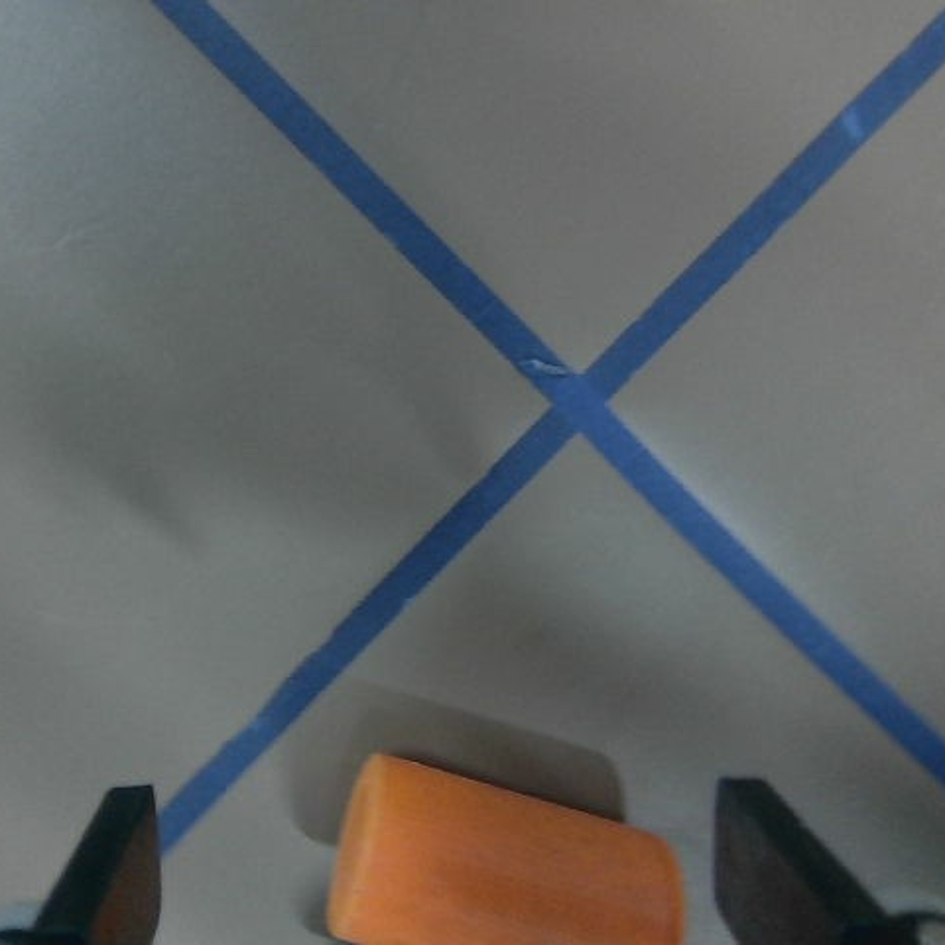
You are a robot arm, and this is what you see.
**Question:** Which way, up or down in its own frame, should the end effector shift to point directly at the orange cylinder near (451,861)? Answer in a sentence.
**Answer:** For pointing at the orange cylinder near (451,861), the required vertical shift in the gripper's own frame is down.

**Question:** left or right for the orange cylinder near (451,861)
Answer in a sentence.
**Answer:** To line up with the orange cylinder near (451,861), the gripper must shift right.

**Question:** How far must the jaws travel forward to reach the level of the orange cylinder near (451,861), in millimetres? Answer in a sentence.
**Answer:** The axial distance from the jaws to the orange cylinder near (451,861) is 58 millimetres.

